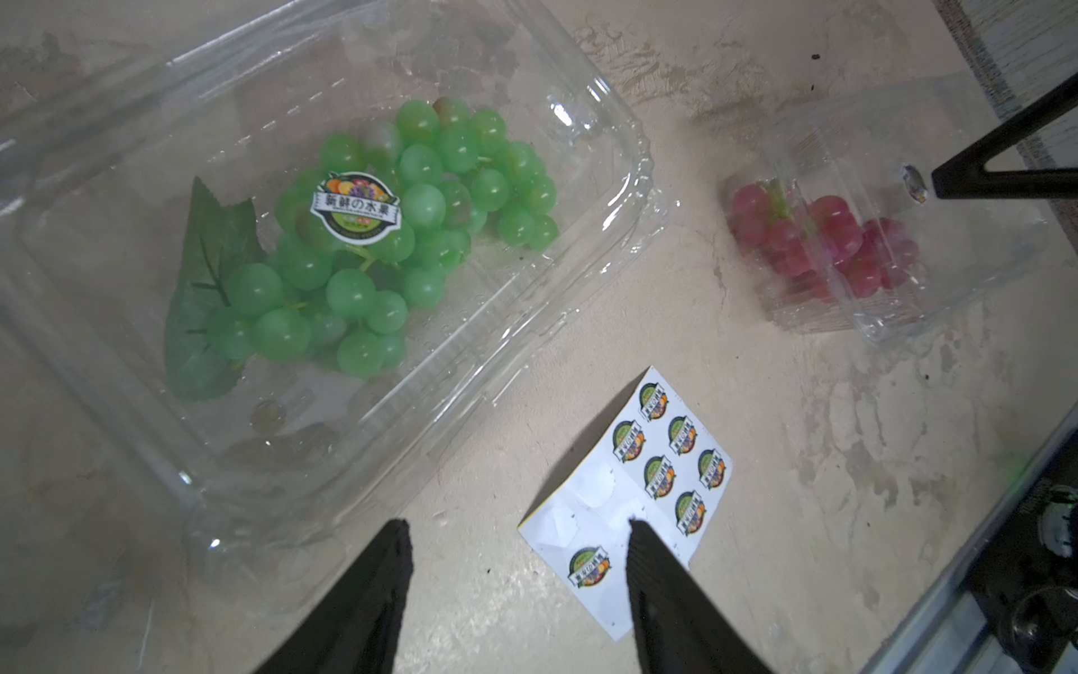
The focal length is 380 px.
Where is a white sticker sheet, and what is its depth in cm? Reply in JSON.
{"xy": [647, 496], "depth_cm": 20.2}
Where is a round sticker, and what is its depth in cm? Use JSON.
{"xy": [355, 206], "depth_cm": 11.4}
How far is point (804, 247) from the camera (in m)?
0.215
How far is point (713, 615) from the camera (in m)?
0.065
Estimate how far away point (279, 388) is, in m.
0.173
